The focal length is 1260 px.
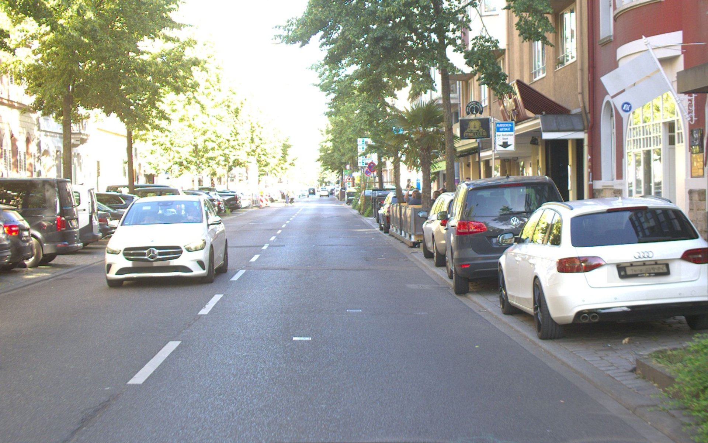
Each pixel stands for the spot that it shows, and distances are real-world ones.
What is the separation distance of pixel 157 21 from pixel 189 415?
29.5 meters

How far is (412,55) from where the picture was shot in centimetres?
3025

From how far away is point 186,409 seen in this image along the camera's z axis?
351 inches

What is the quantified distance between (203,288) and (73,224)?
8.36 meters

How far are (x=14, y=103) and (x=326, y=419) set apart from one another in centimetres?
4478

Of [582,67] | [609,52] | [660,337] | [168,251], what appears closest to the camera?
[660,337]

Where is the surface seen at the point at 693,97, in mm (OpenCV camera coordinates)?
(6464, -2235, 23858)

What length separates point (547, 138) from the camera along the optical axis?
40.8 m

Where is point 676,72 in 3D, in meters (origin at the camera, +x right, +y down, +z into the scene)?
(6.08, -2.69, 23.67)

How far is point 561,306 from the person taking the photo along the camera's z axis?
41.1 feet

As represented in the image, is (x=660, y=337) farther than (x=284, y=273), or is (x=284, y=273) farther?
(x=284, y=273)

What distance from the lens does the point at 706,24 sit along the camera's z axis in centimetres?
2373

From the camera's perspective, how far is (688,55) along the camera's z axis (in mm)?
24870

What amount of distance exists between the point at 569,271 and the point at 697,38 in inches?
532

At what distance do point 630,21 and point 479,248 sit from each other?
1063 cm

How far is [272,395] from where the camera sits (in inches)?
373

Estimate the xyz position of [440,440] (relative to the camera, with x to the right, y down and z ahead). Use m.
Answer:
(0.55, 1.38, 7.90)

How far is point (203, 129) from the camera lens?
78974 millimetres

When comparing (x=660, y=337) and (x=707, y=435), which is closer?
(x=707, y=435)

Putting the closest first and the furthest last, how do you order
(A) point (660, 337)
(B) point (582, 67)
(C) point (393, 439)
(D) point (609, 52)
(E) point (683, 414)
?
(C) point (393, 439), (E) point (683, 414), (A) point (660, 337), (D) point (609, 52), (B) point (582, 67)

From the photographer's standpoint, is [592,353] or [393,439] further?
[592,353]

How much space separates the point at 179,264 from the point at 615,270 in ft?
34.9

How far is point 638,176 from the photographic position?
2927 cm
